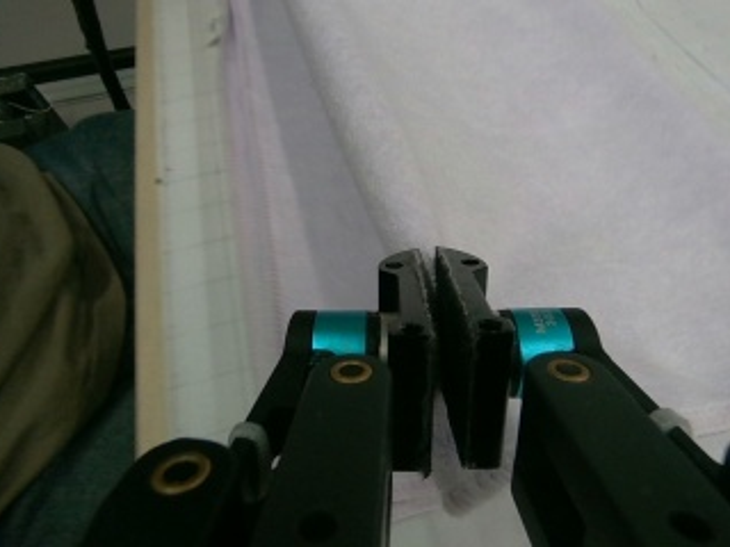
Estimate the camera's range to point [400, 313]. Reply in plain English. -> 8.7 cm.
Point [103, 238] is how far from point [573, 304]? Reply in plain English. -> That's roughly 29.6 cm.
what is distance of point [607, 215] to the camera
Reply in plain English. -> About 19.4 cm.
